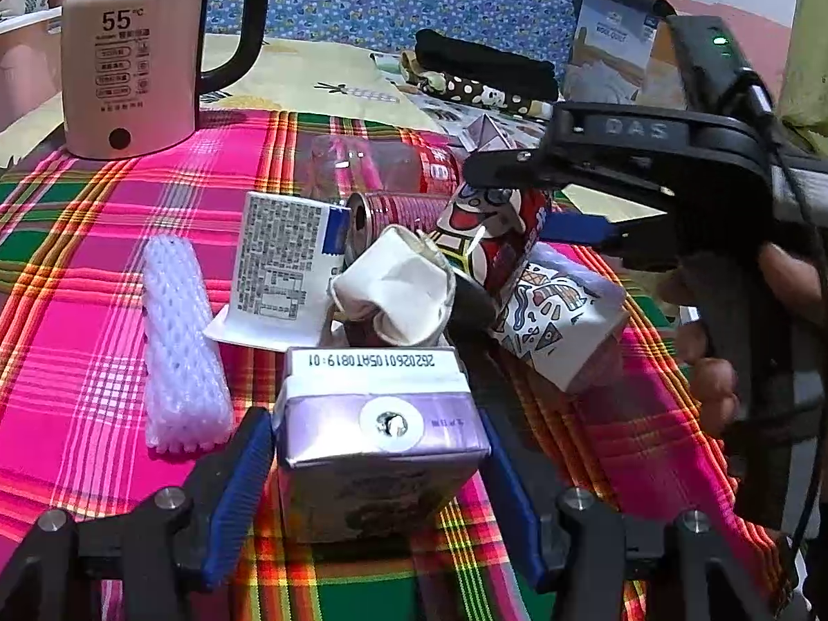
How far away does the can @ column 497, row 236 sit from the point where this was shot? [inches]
About 7in.
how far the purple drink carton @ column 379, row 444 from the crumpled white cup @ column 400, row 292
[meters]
Roughly 0.06m in a straight line.
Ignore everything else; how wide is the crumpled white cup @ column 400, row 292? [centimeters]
It measures about 4cm.
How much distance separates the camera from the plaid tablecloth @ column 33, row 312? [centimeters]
The depth is 17cm.
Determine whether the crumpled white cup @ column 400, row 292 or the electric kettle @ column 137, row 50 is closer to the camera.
It looks like the crumpled white cup is nearer.
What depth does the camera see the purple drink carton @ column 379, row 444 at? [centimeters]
Its depth is about 10cm.
